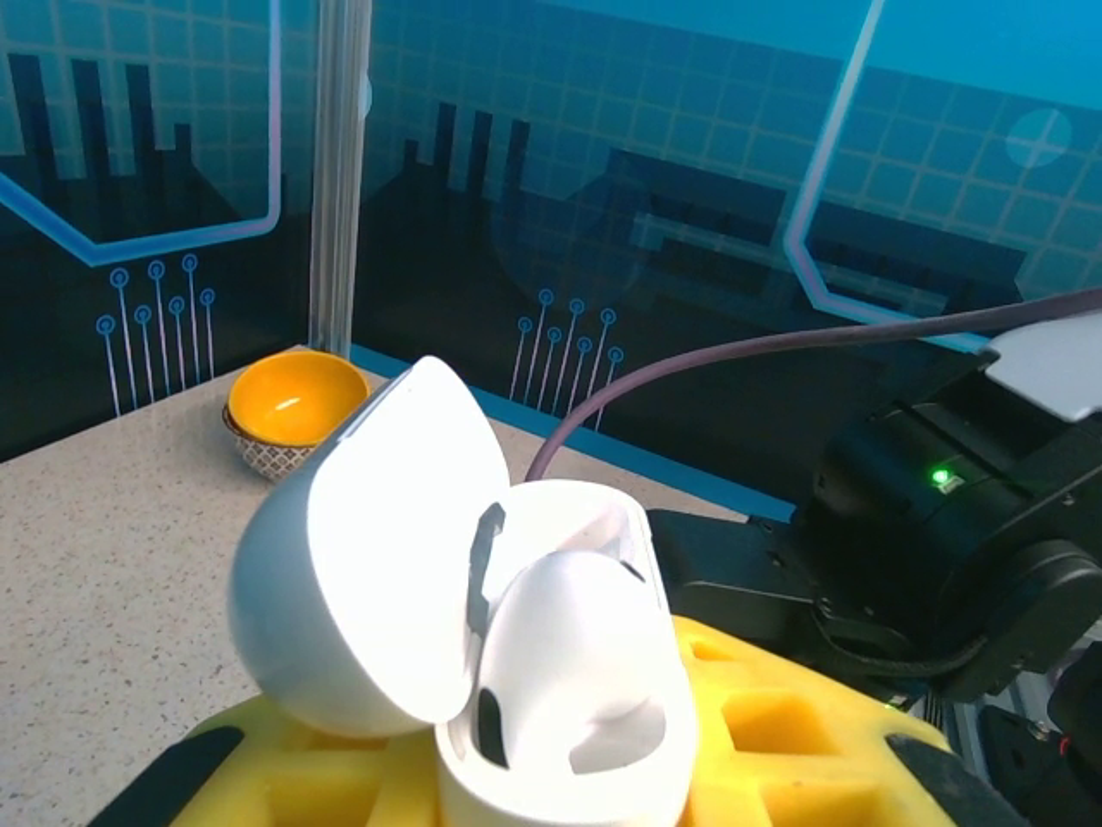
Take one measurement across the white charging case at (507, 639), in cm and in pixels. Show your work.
True size: about 4.5 cm
Edges: (287, 481), (691, 771)
Size in pixels = sqrt((691 - 287)^2 + (771 - 481)^2) = 497 px
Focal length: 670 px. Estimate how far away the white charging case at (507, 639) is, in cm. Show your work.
Distance = focal length * true size / size in pixels = 670 * 4.5 / 497 = 6.1 cm
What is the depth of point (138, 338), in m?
0.616
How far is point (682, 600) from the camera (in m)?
0.186
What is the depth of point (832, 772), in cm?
6.3
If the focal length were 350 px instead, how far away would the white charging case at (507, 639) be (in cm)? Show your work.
Distance = focal length * true size / size in pixels = 350 * 4.5 / 497 = 3.2 cm
